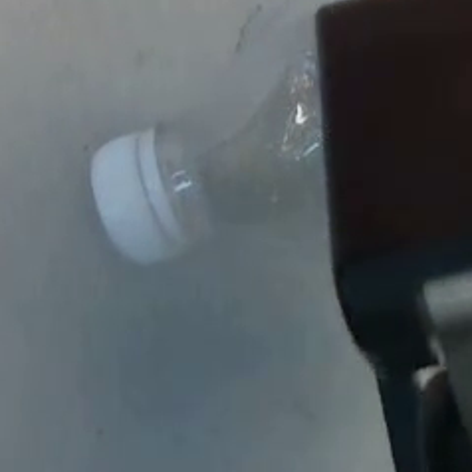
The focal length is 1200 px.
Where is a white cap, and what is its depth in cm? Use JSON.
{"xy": [129, 193], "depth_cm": 28.9}
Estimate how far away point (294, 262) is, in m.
0.351
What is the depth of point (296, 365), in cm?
37.6
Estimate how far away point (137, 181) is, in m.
0.289
